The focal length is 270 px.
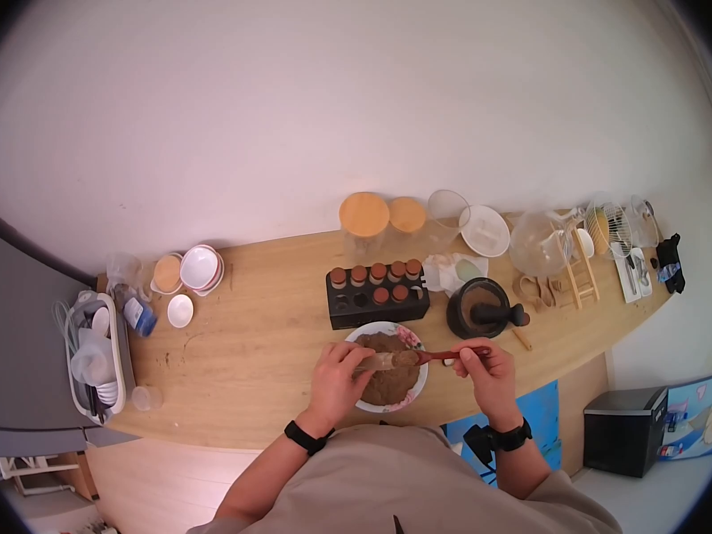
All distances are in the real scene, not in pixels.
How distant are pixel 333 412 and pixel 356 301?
0.240 metres

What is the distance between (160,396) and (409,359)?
25.07 inches

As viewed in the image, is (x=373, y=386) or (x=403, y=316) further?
(x=403, y=316)

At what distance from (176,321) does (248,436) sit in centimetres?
34.3

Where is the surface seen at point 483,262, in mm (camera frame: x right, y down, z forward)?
(339, -11, 674)

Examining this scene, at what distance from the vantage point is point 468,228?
693 millimetres

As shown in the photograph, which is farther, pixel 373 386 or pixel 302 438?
pixel 373 386

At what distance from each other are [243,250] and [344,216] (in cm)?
31.4

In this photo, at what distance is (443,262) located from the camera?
0.658 m

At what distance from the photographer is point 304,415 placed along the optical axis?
37.0cm

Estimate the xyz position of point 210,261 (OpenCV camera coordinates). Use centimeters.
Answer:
(-34.4, -1.4, 58.3)

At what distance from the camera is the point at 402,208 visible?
1.863 feet

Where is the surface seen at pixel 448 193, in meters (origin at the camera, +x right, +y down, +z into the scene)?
(0.209, -0.164, 0.575)

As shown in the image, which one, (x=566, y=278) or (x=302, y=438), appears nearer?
(x=302, y=438)

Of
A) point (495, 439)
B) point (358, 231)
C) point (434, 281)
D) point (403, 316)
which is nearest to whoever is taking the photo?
point (495, 439)

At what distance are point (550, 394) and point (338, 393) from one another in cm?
141.7

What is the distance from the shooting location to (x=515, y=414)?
287mm

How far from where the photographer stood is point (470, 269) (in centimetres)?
66.5

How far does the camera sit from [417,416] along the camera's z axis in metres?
0.547

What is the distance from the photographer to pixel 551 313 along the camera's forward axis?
629 millimetres

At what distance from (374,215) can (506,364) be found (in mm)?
358

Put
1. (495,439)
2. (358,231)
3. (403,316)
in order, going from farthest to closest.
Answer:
(403,316)
(358,231)
(495,439)

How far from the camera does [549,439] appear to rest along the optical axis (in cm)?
101.1
